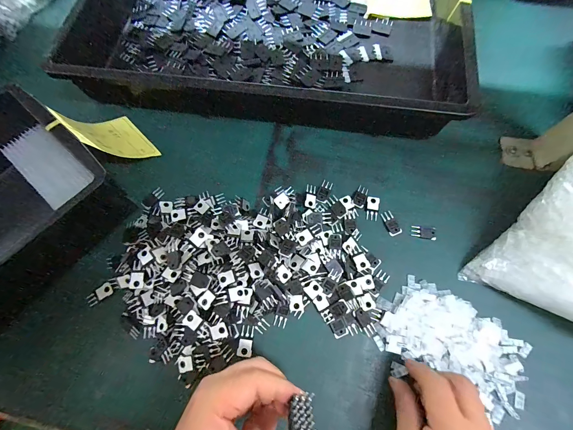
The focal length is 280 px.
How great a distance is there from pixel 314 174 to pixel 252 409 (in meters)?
0.271

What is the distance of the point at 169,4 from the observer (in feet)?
1.613

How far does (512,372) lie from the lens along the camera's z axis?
0.287 meters

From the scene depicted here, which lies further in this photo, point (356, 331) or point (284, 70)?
point (284, 70)

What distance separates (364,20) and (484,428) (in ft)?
1.816

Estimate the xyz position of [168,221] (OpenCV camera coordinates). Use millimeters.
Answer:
(-144, 8, 335)

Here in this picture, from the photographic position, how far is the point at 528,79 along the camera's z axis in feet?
1.401

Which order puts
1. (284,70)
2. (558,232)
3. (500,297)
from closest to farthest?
(558,232)
(500,297)
(284,70)

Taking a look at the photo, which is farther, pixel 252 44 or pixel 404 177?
pixel 252 44

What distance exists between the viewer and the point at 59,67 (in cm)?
37.4

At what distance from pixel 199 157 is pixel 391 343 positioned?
1.099 ft

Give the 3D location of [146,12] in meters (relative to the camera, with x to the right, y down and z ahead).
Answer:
(-0.249, -0.359, 0.487)

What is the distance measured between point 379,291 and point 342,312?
0.050 metres

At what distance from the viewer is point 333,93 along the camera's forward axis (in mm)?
383

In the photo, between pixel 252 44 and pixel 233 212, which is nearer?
pixel 233 212

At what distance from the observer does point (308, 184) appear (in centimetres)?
36.4

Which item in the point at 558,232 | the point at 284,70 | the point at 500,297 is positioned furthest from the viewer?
the point at 284,70

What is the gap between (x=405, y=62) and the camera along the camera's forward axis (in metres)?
0.432

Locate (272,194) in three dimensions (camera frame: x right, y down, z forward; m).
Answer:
(-0.018, -0.026, 0.357)

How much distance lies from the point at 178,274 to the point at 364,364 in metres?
0.223

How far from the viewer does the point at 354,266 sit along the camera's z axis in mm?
322

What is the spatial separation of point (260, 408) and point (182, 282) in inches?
5.66

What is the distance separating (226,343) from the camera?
11.87 inches
